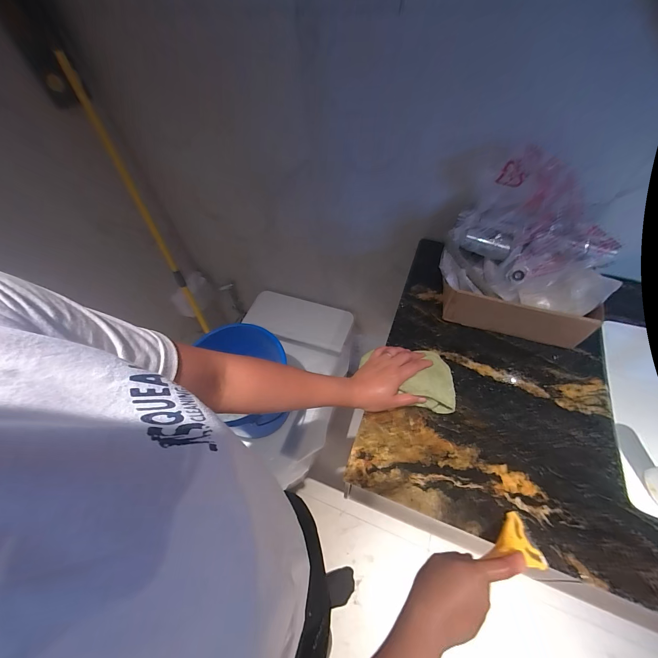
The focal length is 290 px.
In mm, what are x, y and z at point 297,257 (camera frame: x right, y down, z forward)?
(-102, -236, 960)

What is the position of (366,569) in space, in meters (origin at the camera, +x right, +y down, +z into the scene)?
(0.129, 0.819, 0.995)

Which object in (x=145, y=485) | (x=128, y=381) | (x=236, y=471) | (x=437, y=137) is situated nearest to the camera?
(x=145, y=485)

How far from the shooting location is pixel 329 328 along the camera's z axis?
3.314 ft

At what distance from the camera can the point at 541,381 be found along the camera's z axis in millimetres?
501

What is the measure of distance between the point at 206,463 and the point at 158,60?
80.1 centimetres

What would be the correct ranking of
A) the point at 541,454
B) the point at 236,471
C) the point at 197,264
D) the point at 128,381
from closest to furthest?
the point at 128,381 < the point at 236,471 < the point at 541,454 < the point at 197,264

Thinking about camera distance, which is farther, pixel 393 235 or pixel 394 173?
pixel 393 235

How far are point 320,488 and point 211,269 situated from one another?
37.46 inches

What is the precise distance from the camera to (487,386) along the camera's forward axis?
19.66 inches

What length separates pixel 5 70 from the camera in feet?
1.84

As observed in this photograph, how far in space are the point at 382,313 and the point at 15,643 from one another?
0.95 metres

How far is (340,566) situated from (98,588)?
1129 millimetres

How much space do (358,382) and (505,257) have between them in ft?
1.24

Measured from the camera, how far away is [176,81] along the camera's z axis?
2.048 ft

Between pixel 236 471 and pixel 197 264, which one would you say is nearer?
pixel 236 471

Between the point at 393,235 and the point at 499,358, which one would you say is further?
the point at 393,235

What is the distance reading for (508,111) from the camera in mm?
453

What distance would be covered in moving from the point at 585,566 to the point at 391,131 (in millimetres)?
678

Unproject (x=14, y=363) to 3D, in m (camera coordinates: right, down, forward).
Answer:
(-0.174, 0.019, 0.162)

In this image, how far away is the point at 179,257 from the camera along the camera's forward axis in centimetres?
110.0

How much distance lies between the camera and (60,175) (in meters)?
0.71

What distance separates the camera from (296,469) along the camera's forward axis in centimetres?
78.4
